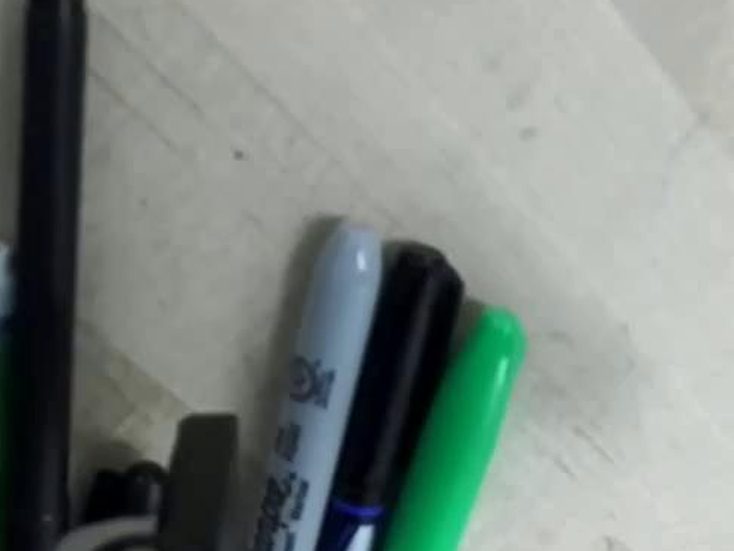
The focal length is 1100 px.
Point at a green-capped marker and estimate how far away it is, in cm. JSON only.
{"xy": [457, 439], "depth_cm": 17.9}
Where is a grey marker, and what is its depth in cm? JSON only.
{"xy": [312, 407], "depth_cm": 17.6}
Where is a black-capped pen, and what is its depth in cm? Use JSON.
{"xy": [394, 373], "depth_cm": 17.6}
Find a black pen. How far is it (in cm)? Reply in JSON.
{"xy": [48, 252], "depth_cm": 15.9}
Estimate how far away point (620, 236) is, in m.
0.181
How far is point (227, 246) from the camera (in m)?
0.171
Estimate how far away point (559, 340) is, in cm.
18.8
